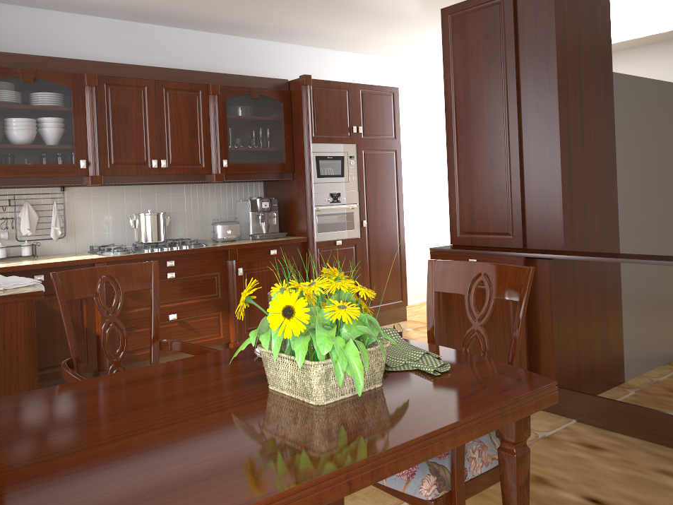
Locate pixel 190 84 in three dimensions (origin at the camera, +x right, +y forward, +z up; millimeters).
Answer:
(-1007, 4214, 1155)

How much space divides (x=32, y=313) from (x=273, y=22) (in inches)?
119

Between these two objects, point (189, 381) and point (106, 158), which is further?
point (106, 158)

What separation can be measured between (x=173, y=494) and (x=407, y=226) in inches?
217

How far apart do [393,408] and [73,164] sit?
10.7 ft

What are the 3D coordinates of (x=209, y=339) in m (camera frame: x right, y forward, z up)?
(-0.86, 4.29, -0.58)

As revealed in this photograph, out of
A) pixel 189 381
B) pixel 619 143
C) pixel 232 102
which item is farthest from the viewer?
pixel 232 102

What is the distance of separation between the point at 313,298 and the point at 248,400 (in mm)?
227

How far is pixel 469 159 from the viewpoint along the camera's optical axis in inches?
139

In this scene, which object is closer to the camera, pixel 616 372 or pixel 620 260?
pixel 620 260

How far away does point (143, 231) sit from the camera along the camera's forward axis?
4.18m

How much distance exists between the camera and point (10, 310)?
2365 millimetres

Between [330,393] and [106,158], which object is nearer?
[330,393]

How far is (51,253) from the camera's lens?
4.16m

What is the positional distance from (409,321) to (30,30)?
12.0ft

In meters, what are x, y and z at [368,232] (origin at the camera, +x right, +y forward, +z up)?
(0.27, 5.16, 0.17)

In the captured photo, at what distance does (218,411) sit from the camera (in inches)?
45.4

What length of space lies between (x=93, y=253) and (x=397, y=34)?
9.70 feet

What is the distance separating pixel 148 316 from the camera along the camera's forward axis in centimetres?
401

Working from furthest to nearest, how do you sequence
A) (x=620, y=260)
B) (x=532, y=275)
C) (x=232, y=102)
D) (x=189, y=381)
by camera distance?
(x=232, y=102) → (x=620, y=260) → (x=532, y=275) → (x=189, y=381)

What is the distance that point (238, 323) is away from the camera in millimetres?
4424

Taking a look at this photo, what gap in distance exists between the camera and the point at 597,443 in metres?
2.82

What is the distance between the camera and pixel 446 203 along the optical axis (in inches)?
260
